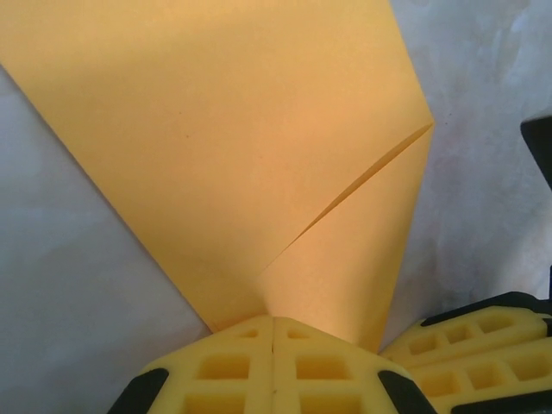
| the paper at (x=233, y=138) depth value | 86 millimetres |
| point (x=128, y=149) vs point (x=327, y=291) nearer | point (x=128, y=149) |
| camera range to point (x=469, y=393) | 84 millimetres |
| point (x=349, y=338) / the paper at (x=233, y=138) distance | 78 millimetres |
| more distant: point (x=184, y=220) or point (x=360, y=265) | point (x=360, y=265) |
